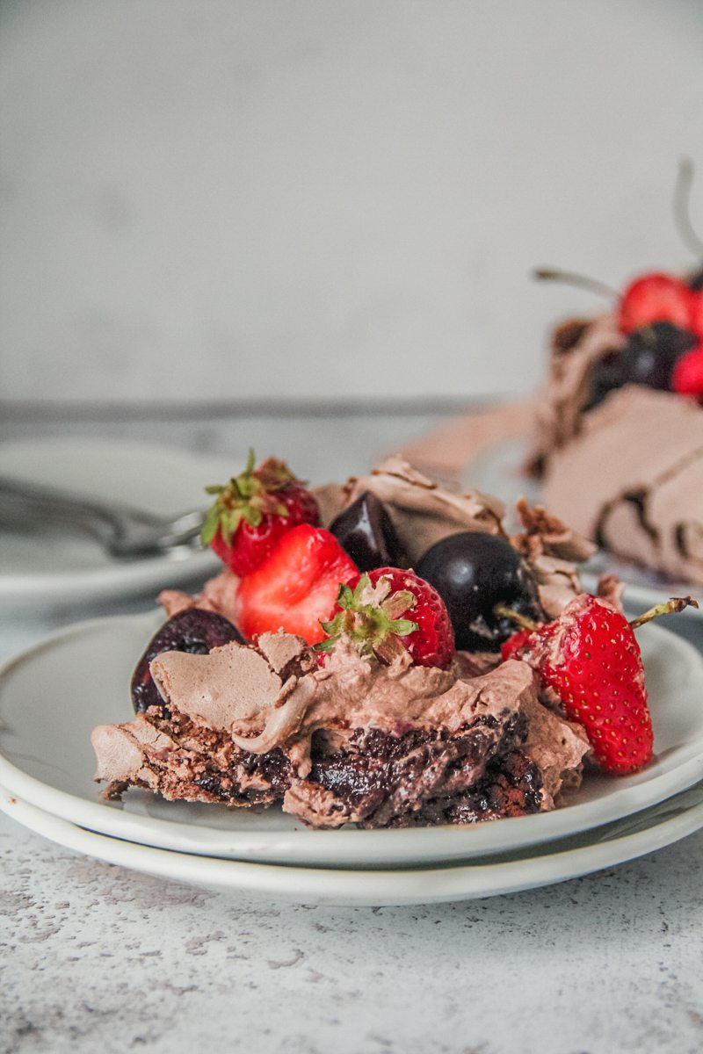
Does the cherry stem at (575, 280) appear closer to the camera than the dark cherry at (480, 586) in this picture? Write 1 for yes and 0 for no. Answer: 0
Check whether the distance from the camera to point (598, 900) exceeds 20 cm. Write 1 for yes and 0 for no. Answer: 1
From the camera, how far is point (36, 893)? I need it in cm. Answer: 35.4
